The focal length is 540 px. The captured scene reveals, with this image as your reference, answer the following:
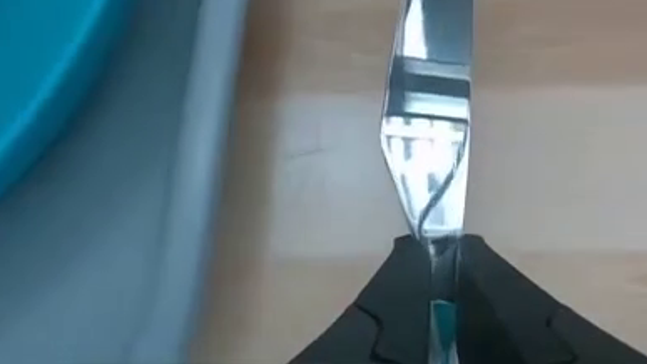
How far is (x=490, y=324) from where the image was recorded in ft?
0.233

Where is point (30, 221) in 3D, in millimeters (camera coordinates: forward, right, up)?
(155, -78, -10)

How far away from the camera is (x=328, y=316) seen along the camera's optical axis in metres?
0.135

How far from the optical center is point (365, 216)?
13.9 centimetres

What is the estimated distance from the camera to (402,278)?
0.083 metres

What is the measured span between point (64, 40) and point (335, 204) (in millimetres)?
89

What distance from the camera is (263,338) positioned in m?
0.137

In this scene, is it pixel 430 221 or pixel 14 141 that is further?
pixel 14 141

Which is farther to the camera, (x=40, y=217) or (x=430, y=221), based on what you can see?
(x=40, y=217)

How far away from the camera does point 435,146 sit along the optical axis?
0.343 feet

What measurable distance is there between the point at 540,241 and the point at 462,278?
5.3cm

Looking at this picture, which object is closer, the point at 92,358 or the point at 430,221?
the point at 430,221

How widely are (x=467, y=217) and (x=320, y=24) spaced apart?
6.9 cm

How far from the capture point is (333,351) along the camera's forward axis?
6.2 centimetres

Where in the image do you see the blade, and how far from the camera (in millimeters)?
(428, 111), 105 millimeters

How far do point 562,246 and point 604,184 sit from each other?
19 millimetres

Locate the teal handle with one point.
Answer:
(442, 316)

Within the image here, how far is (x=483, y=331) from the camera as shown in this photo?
75 mm

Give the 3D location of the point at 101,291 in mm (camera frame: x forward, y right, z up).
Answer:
(147, -56, -28)
